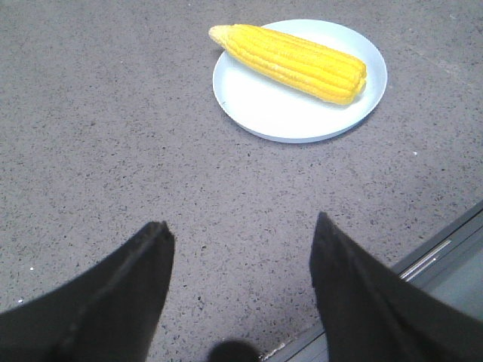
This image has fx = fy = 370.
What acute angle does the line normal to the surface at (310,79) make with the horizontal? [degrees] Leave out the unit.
31
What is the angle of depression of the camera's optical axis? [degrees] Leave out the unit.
57
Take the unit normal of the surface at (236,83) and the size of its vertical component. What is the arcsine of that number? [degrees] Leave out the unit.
75
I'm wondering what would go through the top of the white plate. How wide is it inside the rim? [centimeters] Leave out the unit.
17
